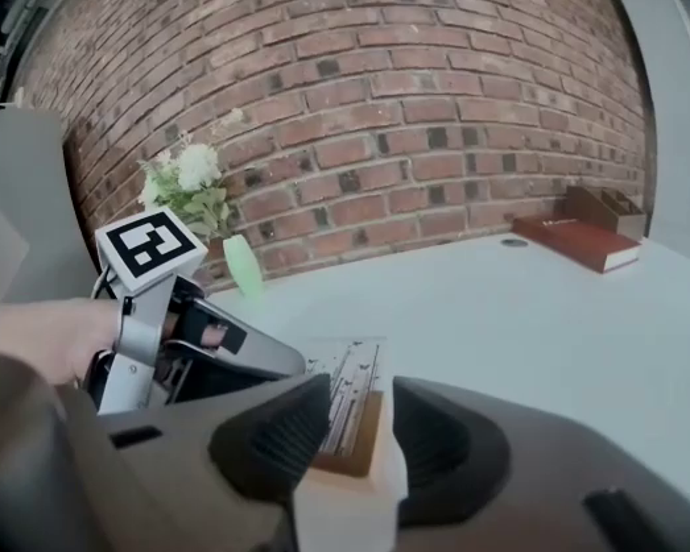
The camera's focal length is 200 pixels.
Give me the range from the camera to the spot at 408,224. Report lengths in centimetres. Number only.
40.1
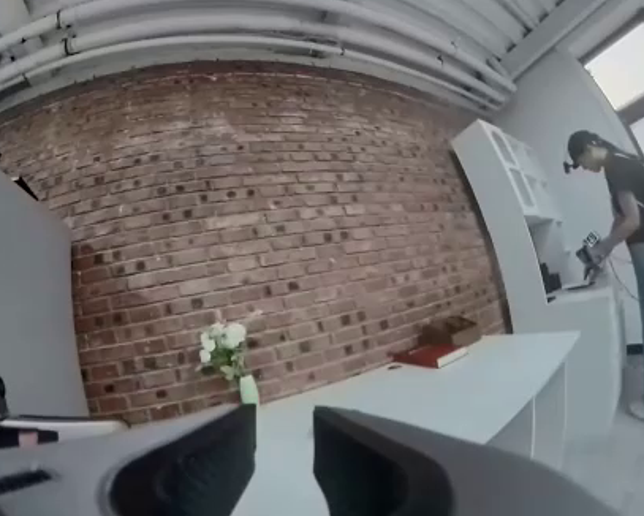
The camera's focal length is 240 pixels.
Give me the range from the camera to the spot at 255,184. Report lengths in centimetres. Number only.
95.0
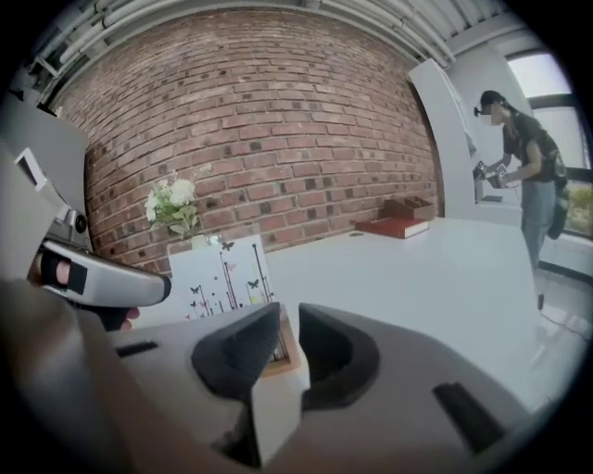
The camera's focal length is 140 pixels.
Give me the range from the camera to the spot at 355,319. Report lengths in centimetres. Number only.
7.5
